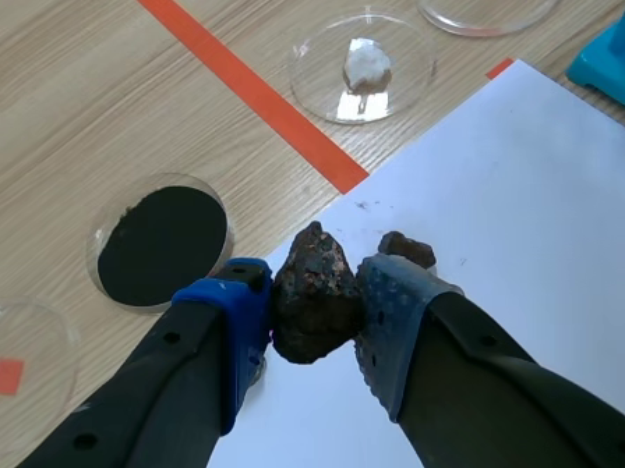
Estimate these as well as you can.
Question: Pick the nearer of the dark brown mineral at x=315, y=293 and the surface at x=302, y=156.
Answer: The dark brown mineral at x=315, y=293

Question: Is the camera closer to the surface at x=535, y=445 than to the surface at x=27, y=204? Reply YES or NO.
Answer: YES

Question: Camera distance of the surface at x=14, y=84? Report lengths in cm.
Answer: 41.0 cm

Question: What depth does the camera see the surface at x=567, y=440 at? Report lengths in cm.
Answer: 7.1 cm

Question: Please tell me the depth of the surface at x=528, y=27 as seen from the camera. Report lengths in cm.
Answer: 36.2 cm

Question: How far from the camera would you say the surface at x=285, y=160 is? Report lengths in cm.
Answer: 33.9 cm

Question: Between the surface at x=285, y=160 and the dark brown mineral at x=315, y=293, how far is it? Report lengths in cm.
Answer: 23.2 cm

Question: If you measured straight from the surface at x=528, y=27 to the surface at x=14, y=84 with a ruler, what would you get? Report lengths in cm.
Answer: 36.3 cm

